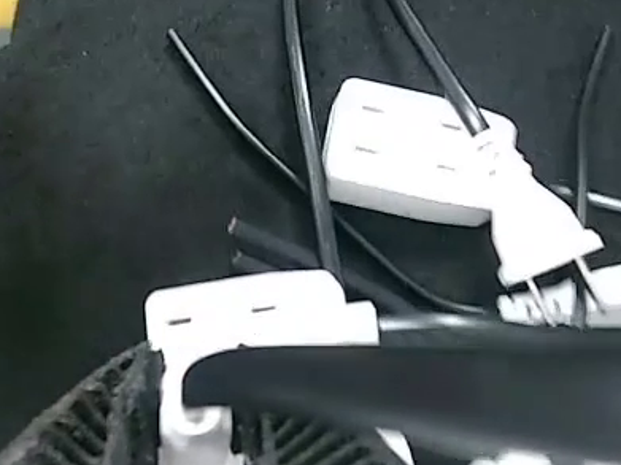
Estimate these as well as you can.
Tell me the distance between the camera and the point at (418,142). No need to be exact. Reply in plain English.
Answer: Its depth is about 20 centimetres.
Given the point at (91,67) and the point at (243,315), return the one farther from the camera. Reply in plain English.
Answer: The point at (91,67) is further.
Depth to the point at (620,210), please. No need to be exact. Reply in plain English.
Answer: The point at (620,210) sits about 21 centimetres away.
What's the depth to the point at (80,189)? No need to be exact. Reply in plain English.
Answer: 20 centimetres from the camera.
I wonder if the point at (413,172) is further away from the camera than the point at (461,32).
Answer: no
